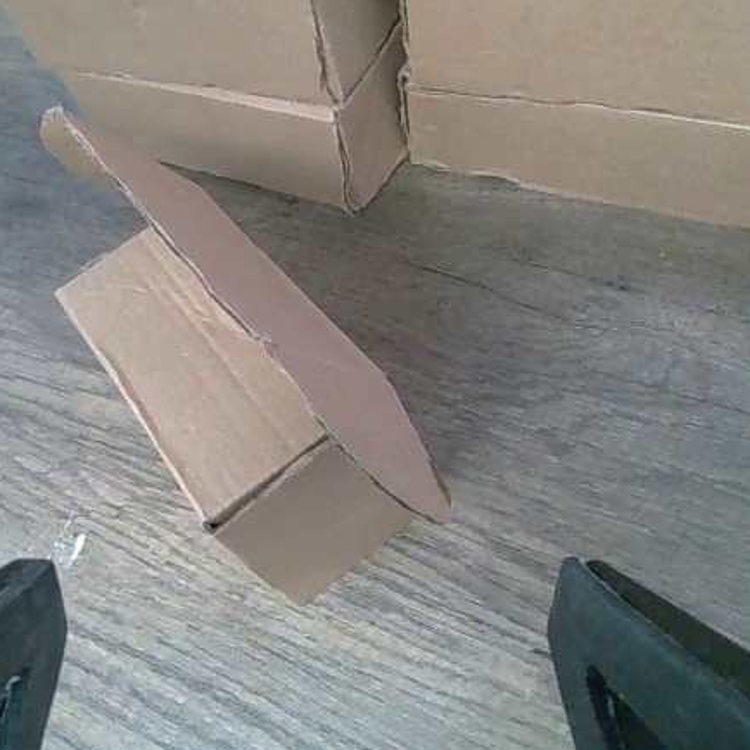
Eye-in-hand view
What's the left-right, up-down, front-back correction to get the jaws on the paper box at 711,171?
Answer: 16.8 centimeters to the right, then 2.4 centimeters up, then 21.4 centimeters forward
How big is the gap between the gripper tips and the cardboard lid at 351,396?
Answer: about 6.5 centimeters
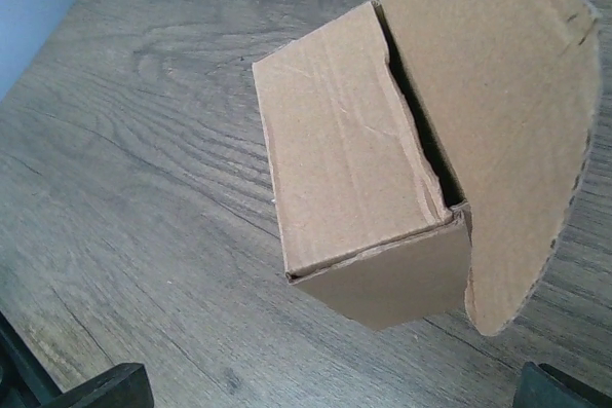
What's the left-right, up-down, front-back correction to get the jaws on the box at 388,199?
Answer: 1.7 centimeters to the right, then 3.1 centimeters up, then 4.8 centimeters forward
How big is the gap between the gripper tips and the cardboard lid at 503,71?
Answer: about 8.2 centimeters
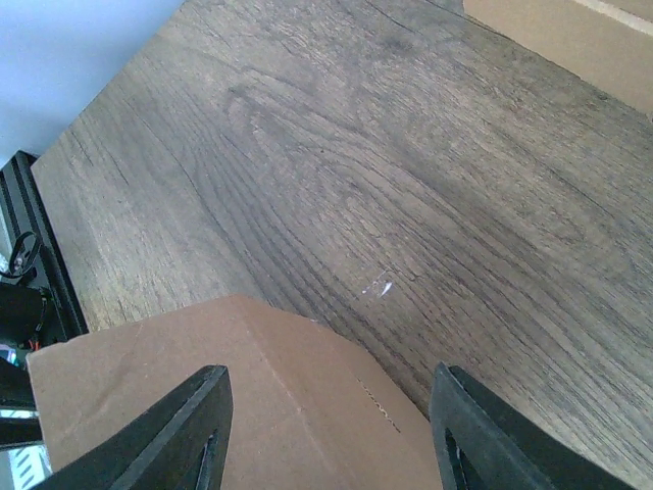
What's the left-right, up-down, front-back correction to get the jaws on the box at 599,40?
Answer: 17.0 centimeters to the right, then 8.3 centimeters up, then 21.3 centimeters forward
